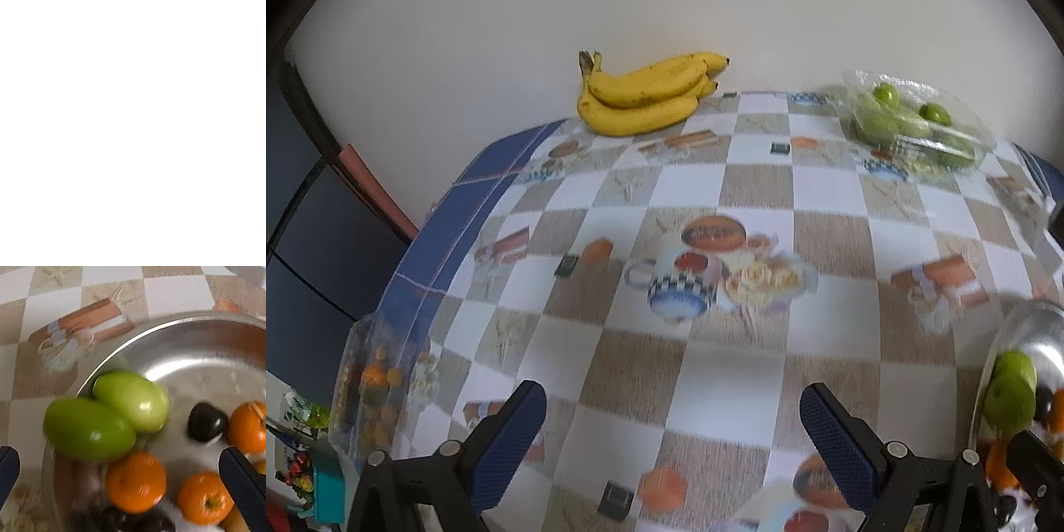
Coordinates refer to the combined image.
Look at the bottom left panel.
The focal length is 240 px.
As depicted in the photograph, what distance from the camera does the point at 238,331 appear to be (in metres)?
0.170

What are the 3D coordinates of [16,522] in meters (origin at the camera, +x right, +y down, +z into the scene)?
(-0.096, 0.106, 0.165)

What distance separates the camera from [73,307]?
0.226 metres

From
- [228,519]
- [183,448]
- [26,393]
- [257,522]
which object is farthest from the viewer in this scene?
[26,393]

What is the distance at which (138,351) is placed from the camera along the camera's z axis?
0.175 m

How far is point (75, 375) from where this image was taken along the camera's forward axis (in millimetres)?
202

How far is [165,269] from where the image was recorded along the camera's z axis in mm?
231

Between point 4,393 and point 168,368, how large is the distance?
0.154 m

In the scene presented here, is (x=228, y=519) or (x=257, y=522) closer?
(x=257, y=522)

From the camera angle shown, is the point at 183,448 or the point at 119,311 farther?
the point at 119,311

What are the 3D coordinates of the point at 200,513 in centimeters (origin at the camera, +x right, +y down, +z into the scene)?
(4.3, 7.2, 13.2)

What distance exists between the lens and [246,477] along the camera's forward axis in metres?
0.082

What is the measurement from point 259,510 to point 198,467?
97mm

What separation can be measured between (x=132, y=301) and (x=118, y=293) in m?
0.019

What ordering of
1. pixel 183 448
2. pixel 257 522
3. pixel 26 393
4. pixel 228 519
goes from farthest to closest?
pixel 26 393 > pixel 183 448 > pixel 228 519 > pixel 257 522

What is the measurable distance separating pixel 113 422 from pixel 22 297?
0.205 metres

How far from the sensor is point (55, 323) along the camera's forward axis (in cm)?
22.2

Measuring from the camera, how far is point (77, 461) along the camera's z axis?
164 millimetres

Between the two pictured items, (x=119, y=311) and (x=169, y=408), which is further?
(x=119, y=311)

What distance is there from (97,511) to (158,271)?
0.777 feet

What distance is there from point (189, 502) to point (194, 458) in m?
0.040

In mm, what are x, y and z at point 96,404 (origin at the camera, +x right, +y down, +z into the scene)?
(-21, 3, 138)

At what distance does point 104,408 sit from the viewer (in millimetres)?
139
